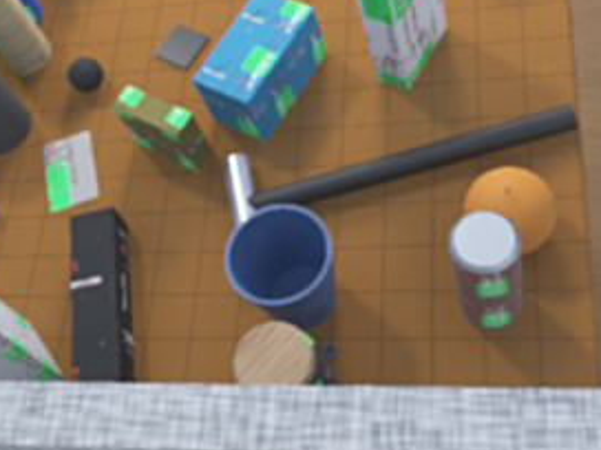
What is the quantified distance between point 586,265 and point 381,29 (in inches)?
11.10

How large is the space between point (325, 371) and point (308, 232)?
5.17 inches

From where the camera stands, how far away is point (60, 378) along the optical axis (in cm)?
88.9

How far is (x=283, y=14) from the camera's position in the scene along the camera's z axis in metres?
0.938

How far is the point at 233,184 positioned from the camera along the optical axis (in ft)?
3.023

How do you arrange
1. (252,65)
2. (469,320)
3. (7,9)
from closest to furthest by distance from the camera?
(469,320), (252,65), (7,9)

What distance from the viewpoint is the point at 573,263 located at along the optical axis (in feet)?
2.755

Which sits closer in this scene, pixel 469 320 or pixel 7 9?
pixel 469 320

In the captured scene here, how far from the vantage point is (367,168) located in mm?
896

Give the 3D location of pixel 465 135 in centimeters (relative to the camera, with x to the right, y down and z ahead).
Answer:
(15.4, -8.4, 89.1)

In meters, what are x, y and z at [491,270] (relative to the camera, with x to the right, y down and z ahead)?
(0.142, 0.034, 0.713)

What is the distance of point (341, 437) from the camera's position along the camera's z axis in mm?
276

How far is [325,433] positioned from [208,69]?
69.2cm

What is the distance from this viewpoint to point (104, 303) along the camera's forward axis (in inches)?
34.48

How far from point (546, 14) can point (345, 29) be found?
0.206m

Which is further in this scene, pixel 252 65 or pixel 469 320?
pixel 252 65

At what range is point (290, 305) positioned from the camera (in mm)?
782
